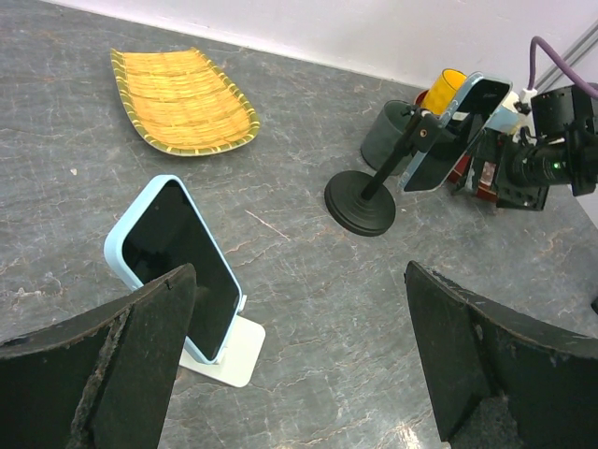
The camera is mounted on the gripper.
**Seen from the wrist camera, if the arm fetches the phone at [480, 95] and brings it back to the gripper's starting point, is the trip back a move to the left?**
yes

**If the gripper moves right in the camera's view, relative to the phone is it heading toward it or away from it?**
toward it

